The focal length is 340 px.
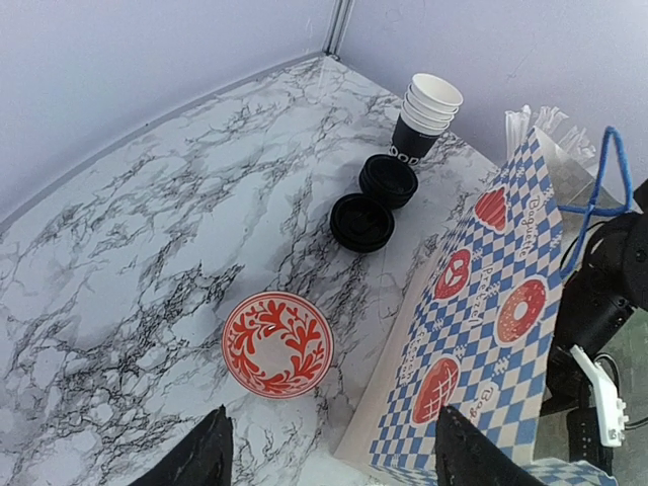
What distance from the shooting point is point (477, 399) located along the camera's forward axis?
176mm

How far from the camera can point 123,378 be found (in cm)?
32.4

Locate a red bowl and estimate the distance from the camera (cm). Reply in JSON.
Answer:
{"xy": [276, 344], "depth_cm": 37.7}

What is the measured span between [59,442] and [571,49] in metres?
1.035

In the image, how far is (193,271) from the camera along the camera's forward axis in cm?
41.4

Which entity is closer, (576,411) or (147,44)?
(576,411)

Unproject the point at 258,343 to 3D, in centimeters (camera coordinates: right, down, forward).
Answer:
(-8.1, 10.6, 37.1)

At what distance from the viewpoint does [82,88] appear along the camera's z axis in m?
0.388

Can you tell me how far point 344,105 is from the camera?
2.203ft

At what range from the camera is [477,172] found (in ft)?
2.143

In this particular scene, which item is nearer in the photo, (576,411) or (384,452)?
(576,411)

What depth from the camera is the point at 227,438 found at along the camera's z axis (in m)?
0.089

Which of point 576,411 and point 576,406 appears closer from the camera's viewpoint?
point 576,411

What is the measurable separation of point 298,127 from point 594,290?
0.543m

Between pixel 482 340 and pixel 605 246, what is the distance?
4.56 inches

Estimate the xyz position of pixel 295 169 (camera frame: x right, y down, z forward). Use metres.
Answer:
(-0.057, -0.130, 0.543)

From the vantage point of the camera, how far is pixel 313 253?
46.7 cm

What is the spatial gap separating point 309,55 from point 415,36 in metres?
0.270
